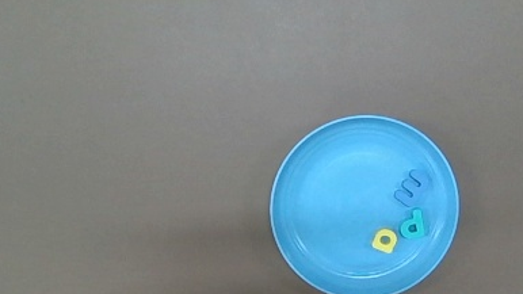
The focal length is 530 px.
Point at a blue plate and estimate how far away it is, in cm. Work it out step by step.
Location: (365, 201)
Edges: (298, 274), (431, 141)
Apparent span = sqrt((431 - 298)^2 + (274 - 141)^2) = 188 px
Actual span ≈ 19.8 cm
Distance = focal length * actual span / apparent span = 530 * 19.8 / 188 = 55.8 cm
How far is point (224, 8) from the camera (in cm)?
53.9
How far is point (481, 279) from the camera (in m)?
0.586
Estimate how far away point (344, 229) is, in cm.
57.0
